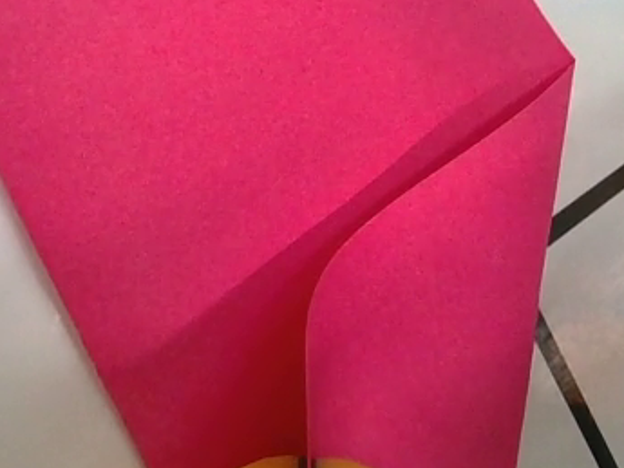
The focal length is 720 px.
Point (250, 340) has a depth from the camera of 9.5 cm.
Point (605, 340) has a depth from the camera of 12.9 cm.
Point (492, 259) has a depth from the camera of 11.5 cm.
